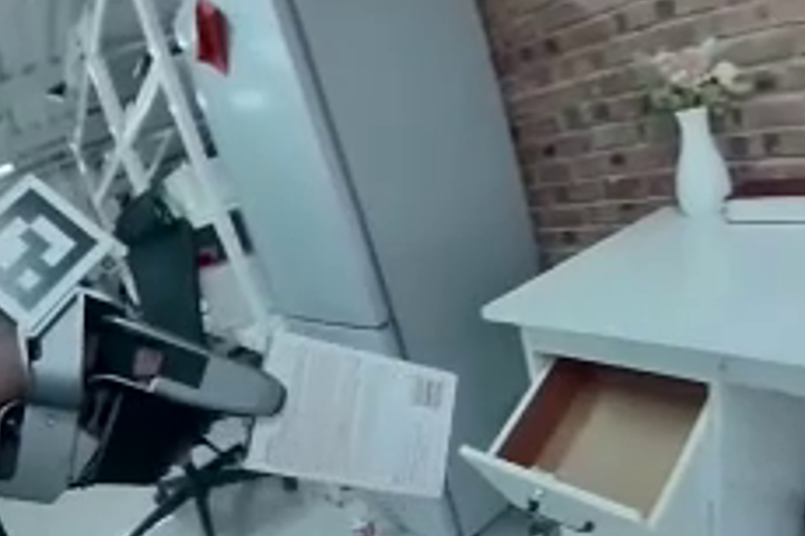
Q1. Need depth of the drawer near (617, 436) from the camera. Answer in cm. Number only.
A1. 85.8

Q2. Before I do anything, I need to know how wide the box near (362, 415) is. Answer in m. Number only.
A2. 0.115

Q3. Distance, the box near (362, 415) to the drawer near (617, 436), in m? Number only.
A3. 0.701

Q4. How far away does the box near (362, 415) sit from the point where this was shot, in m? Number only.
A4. 0.333

